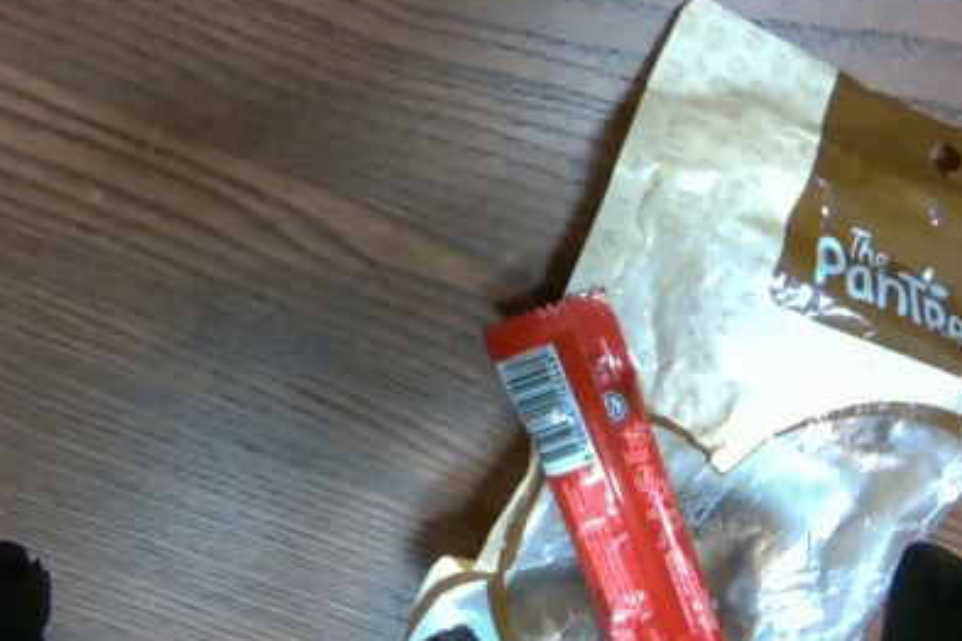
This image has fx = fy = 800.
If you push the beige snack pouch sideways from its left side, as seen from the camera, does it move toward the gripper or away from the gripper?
Away from the gripper
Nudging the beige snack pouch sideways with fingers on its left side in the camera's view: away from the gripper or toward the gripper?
Away from the gripper
